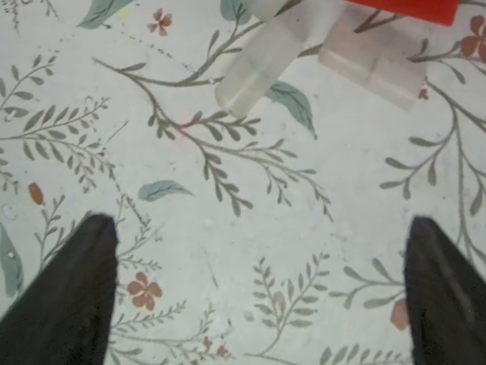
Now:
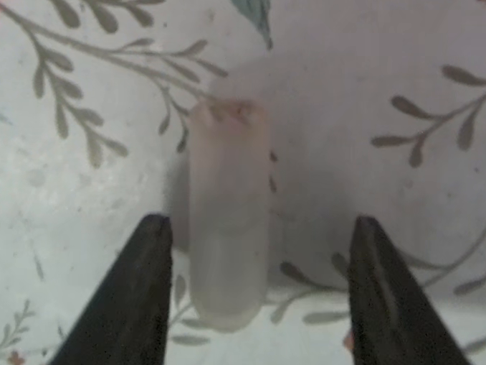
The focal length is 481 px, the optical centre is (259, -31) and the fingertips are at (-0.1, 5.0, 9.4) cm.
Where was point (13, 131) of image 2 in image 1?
[196, 200]
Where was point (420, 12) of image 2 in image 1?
[390, 109]
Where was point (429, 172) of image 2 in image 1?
[416, 201]
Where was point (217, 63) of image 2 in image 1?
[291, 150]
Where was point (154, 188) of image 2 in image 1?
[269, 226]
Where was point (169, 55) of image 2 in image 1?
[266, 149]
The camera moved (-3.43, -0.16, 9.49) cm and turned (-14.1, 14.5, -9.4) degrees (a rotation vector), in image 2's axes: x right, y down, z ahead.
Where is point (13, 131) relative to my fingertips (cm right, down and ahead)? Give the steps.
Match in image 1: (196, 200)
Lens distortion: small, but non-square pixels can throw off triangulation
Depth by eye ≈ 9.9 cm
Right of the camera ≈ -5.1 cm
Down from the camera ≈ 3.1 cm
From the fingertips = (right, down, depth) - fingertips = (-5.1, 3.1, 9.9) - (-0.1, 5.0, 9.4) = (-5.0, -1.9, 0.5) cm
Between the fingers? maybe
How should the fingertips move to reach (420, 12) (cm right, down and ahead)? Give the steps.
Match in image 1: (390, 109)
Lens distortion: small
With the camera's turn undone = (390, 109) rotated by (14.1, -14.5, 9.4) degrees = (249, -7)
Shift in x = 249 - 420 = -171 px
Pixels from centre = 249 - 259 = -10 px
Depth = (focal length * move right - pixels from centre * move ahead) / shift = (481 * (-3.43) - (-10) * 9.49) / (-171) = (-1649.83 - (-94.9)) / (-171) = -1554.93 / (-171) = 9.1 cm
Right of the camera = (x - centre x) * depth / focal length = (420 - 259) * 9.1 / 481 = 3.0 cm
Down from the camera = (y - centre y) * depth / focal length = (12 - (-31)) * 9.1 / 481 = 0.8 cm
From the fingertips = (right, down, depth) - fingertips = (3.0, 0.8, 9.1) - (-0.1, 5.0, 9.4) = (3.1, -4.2, -0.3) cm
Between the fingers? no
